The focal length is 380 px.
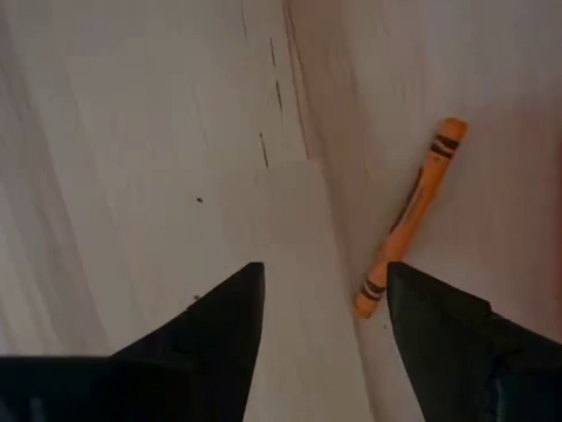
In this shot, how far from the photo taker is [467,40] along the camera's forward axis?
12.8 cm

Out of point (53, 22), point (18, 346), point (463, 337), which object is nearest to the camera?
point (463, 337)

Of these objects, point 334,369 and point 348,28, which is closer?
point 348,28

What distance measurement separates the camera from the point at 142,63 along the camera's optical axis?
14.9cm

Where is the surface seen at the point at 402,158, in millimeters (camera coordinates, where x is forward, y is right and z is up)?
(140, 45, 19)

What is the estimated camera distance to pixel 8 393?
0.035 metres

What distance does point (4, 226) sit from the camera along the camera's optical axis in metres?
0.174

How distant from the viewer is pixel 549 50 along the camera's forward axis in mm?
125

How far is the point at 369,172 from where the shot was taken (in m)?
0.143

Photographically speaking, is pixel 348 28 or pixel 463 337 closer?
pixel 463 337

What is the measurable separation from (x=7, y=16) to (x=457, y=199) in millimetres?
189

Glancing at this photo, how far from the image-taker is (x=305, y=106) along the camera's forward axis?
14.2 cm

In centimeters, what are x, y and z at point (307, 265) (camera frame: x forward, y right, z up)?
(15.4, 1.1, -2.2)

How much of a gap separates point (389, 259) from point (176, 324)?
0.098 m

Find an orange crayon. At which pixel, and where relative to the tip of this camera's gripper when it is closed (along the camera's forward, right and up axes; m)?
(406, 219), offset (0.031, 0.032, 0.017)

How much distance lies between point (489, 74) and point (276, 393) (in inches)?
6.08

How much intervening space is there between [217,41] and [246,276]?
0.095 meters

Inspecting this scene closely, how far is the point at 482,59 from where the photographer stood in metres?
0.129
